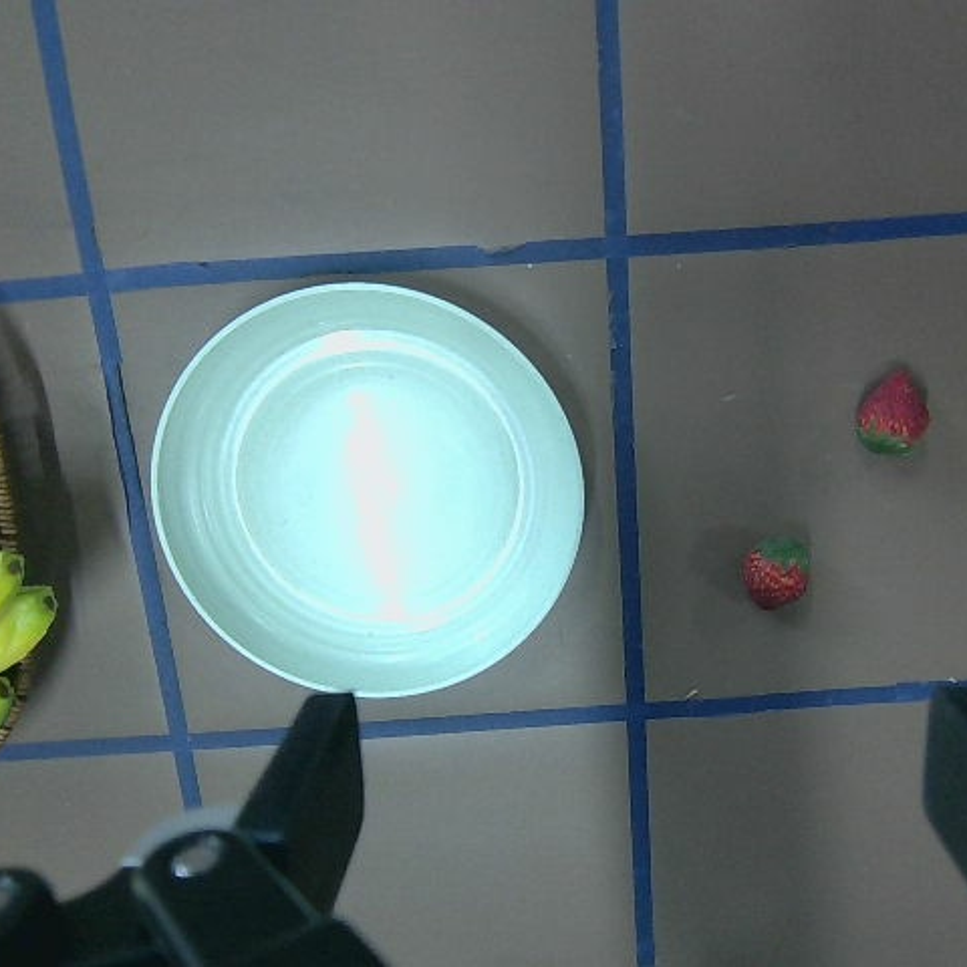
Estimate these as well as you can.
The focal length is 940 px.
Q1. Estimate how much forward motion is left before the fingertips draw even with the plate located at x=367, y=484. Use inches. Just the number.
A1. 11.4

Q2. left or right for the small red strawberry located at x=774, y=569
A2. right

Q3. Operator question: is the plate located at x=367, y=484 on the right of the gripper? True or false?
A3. false

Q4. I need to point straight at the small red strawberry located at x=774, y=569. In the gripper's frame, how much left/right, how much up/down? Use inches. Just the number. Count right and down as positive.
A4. (3.0, 2.5)

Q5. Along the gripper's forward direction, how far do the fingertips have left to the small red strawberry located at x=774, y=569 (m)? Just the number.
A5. 0.285

